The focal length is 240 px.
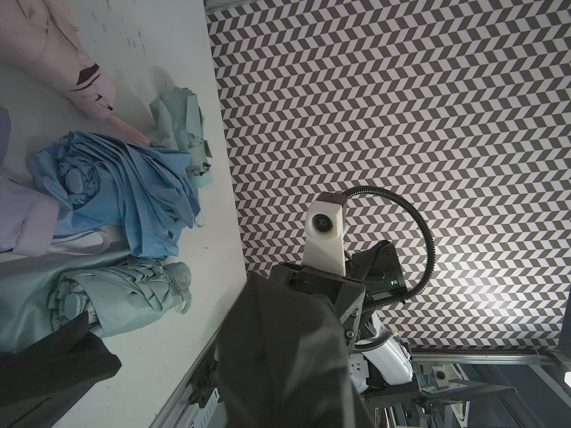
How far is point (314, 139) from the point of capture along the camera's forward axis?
0.71 m

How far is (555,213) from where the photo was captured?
2.076 feet

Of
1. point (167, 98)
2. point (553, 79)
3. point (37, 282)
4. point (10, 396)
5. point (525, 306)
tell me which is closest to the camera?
point (10, 396)

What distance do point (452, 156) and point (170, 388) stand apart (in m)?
0.80

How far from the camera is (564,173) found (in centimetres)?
61.1

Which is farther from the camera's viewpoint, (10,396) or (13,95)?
(13,95)

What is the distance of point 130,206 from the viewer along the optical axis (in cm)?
27.7

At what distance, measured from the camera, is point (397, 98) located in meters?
0.65

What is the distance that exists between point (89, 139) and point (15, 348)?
0.618ft

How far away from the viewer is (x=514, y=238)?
0.66 meters

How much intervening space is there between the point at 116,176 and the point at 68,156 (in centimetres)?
4.7

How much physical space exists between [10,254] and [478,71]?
88.0 centimetres

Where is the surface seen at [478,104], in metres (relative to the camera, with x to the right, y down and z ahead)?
(0.478, -0.254, 0.614)

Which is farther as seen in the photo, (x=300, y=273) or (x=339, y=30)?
(x=339, y=30)

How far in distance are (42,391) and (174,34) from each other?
55.7cm

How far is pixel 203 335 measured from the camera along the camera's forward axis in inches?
19.44

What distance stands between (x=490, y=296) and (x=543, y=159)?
0.38 metres

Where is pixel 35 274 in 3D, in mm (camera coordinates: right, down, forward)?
(-225, 51, 211)

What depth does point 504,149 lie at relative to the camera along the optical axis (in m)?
0.62

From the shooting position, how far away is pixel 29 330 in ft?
0.67

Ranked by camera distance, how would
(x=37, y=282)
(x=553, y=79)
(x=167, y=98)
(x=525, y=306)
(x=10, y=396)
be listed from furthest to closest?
1. (x=525, y=306)
2. (x=553, y=79)
3. (x=167, y=98)
4. (x=37, y=282)
5. (x=10, y=396)

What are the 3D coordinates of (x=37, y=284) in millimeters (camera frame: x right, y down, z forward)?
(-222, 60, 210)

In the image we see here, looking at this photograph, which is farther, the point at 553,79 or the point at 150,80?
the point at 553,79
